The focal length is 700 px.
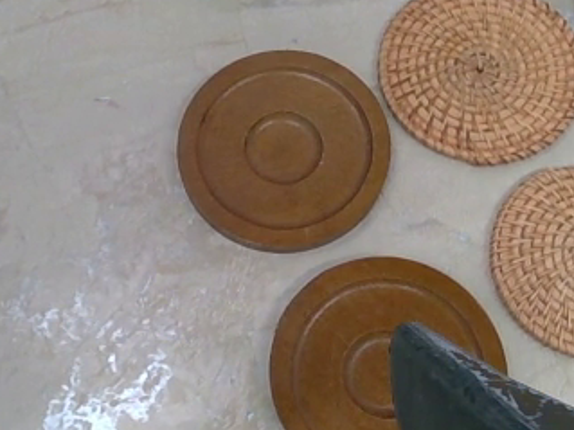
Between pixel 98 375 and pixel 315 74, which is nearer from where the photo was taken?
pixel 98 375

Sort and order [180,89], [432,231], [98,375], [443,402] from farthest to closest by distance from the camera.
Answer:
[180,89]
[432,231]
[98,375]
[443,402]

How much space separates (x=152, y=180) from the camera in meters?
0.368

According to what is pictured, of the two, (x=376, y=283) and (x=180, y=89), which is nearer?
(x=376, y=283)

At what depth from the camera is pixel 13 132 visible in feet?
1.236

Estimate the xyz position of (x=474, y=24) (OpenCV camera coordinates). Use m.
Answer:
(0.100, -0.103, 0.390)

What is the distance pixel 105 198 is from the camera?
0.365 metres

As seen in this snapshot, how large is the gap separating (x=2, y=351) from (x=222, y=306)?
114 mm

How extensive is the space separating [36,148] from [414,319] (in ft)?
0.715

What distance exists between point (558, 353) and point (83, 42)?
299 mm

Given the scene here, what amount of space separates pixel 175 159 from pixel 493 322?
0.592 feet

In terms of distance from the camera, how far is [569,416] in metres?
0.098

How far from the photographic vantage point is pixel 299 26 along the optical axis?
1.298 ft

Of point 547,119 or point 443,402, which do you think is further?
point 547,119

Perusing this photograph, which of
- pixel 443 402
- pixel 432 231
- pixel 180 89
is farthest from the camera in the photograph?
pixel 180 89

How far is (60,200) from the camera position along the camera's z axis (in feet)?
1.196

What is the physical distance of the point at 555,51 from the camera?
0.385m

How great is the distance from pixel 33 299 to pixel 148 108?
119 millimetres

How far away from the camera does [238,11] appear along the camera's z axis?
0.399m

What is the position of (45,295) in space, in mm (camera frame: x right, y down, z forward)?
(-124, 42, 349)

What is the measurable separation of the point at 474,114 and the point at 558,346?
123 millimetres

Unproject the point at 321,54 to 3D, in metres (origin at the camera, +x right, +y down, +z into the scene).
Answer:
(0.018, -0.086, 0.380)

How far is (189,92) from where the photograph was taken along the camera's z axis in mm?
383
